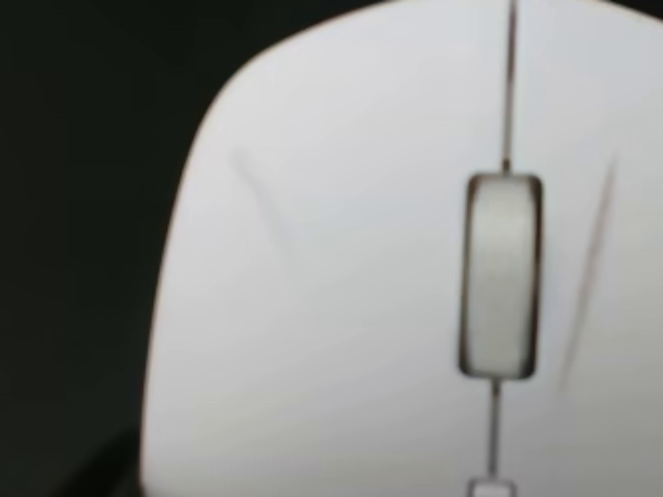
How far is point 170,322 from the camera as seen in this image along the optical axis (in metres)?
0.108

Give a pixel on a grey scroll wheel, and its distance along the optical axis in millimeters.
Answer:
[504, 272], 103 millimeters

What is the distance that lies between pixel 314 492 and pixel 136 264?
64 mm

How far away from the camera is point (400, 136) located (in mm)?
105

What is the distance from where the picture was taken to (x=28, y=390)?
168 mm

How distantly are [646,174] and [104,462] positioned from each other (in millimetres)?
56

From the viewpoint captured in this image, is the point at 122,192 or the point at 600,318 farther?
the point at 122,192

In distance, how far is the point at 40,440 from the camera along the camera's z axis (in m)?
0.169

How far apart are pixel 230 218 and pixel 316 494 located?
2.4 centimetres

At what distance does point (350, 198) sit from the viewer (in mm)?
105

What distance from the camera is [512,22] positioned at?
104 mm

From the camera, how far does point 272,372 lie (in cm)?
10.6

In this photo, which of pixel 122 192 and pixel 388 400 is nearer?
pixel 388 400

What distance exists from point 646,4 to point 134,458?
0.258 feet

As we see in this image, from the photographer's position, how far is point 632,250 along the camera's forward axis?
102 mm

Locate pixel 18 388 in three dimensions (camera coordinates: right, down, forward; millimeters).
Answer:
(-41, 18, 168)

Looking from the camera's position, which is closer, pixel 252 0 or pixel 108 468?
pixel 108 468

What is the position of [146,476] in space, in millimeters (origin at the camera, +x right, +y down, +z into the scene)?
(-16, 19, 109)
